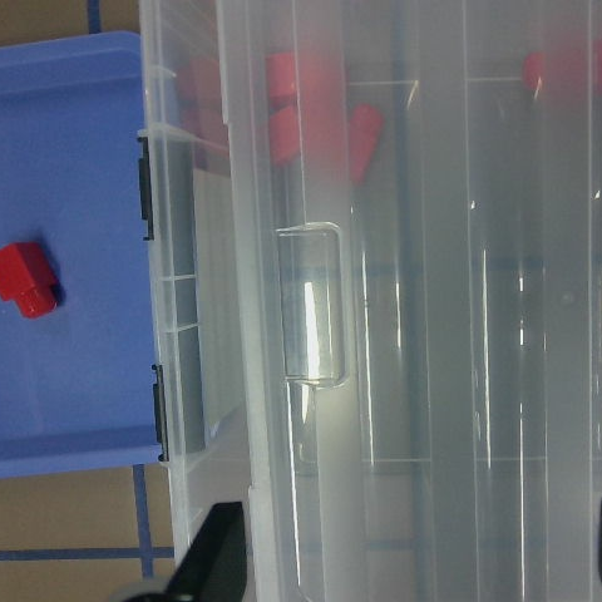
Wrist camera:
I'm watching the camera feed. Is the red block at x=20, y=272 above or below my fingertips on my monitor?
Above
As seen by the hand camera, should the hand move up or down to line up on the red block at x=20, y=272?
Up
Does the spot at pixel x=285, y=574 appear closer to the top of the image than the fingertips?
Nope
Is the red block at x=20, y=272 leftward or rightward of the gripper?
Left
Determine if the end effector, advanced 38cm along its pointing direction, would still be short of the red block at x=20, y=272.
Nope
